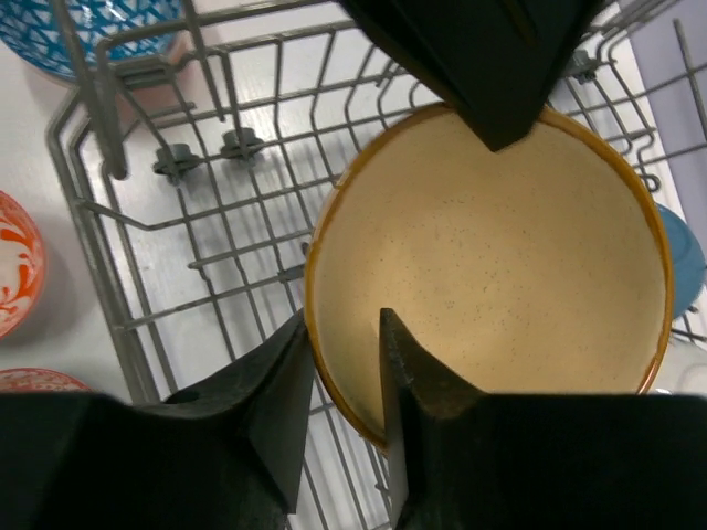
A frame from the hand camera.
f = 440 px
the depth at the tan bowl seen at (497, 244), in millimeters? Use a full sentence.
The distance between the lens and the tan bowl seen at (497, 244) is 156 mm.
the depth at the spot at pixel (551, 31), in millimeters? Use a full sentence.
The distance between the lens and the spot at pixel (551, 31) is 98 mm.
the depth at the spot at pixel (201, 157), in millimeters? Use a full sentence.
The distance between the lens and the spot at pixel (201, 157) is 356 mm.
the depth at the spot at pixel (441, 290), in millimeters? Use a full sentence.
The distance between the lens and the spot at pixel (441, 290) is 153 mm.
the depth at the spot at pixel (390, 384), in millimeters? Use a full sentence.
The distance between the lens and the spot at pixel (390, 384) is 105 mm.
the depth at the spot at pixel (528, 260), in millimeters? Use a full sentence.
The distance between the lens and the spot at pixel (528, 260) is 154 mm.
